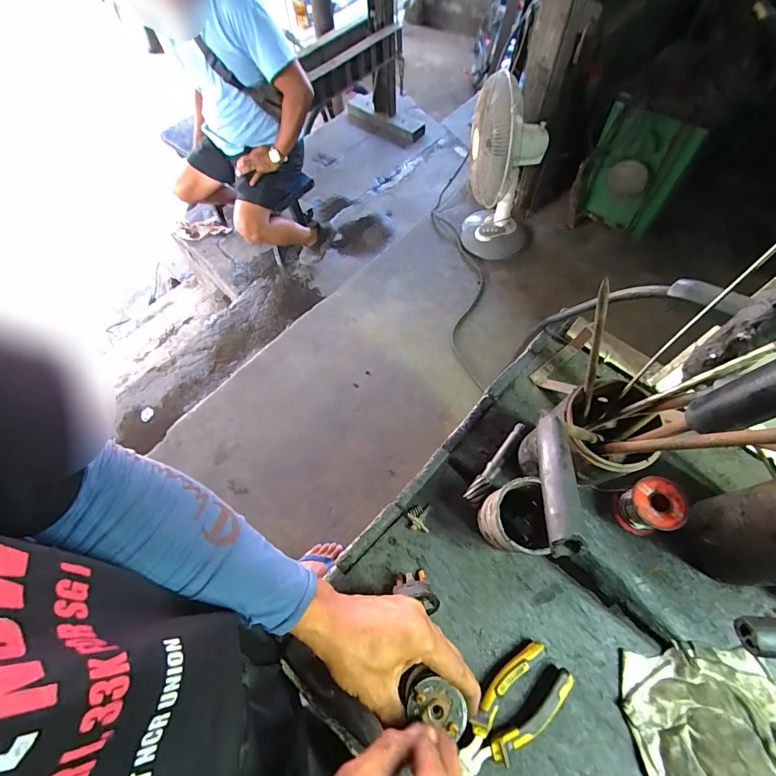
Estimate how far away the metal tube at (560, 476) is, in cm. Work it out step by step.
Edge pixels: (550, 412), (569, 556)
Actual size ~ 7.9 cm
Apparent size = sqrt((569 - 550)**2 + (556 - 412)**2) = 145 px
Focal length ~ 400 px
Depth = focal length * actual size / apparent size = 400 * 7.9 / 145 = 21.8 cm
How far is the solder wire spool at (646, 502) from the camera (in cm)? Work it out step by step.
Edge pixels: (613, 507), (689, 507)
Actual size ~ 8.3 cm
Apparent size = 689 - 613 = 76 px
Depth = focal length * actual size / apparent size = 400 * 8.3 / 76 = 43.7 cm
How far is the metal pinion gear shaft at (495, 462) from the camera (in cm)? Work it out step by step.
Edge pixels: (525, 425), (468, 501)
Actual size ~ 11.5 cm
Apparent size = sqrt((525 - 468)**2 + (501 - 425)**2) = 95 px
Depth = focal length * actual size / apparent size = 400 * 11.5 / 95 = 48.4 cm
